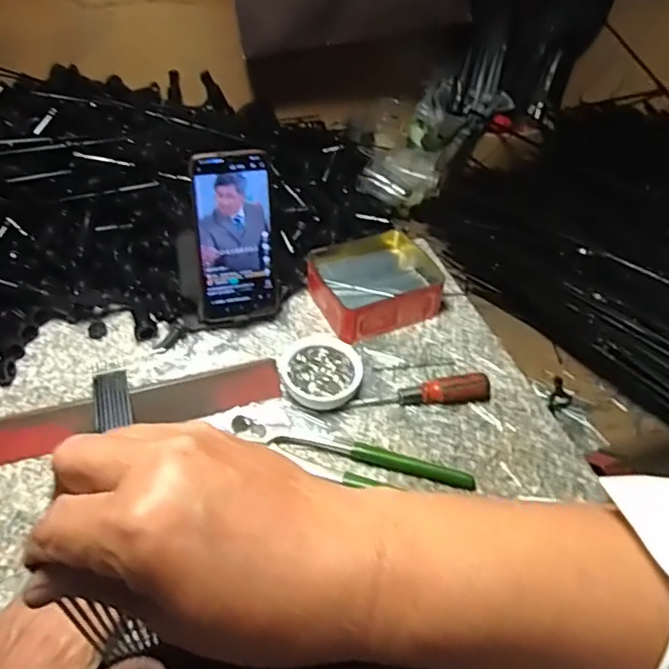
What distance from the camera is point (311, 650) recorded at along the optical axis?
192 mm

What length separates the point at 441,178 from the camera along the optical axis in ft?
2.654

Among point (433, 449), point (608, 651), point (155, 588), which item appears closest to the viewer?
point (155, 588)

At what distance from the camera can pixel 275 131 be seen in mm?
768

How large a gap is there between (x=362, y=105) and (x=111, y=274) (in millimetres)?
463

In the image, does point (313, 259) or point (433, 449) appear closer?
point (433, 449)

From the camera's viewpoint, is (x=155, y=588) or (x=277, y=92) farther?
(x=277, y=92)

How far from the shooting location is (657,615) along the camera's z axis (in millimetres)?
200

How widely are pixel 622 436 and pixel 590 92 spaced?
52.6 centimetres

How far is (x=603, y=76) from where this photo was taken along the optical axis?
813 millimetres

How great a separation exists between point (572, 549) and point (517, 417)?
1.167ft

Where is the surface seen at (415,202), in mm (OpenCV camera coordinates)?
(116, -196, 827)

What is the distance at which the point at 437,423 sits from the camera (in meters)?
0.540

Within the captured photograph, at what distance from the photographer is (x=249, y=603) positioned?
0.182 metres

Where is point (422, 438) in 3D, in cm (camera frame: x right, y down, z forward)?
(7.4, 8.6, 52.7)

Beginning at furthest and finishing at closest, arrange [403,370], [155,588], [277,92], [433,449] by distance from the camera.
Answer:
[277,92], [403,370], [433,449], [155,588]

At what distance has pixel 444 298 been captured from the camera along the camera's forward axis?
2.137ft

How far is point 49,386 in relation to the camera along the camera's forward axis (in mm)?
540

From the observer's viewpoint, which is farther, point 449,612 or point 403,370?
point 403,370

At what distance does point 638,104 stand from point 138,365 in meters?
0.714

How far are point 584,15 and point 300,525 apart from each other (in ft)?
2.948

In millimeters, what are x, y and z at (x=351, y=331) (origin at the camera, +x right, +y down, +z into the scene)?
(15, -6, 585)

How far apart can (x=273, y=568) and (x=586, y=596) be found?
3.87 inches
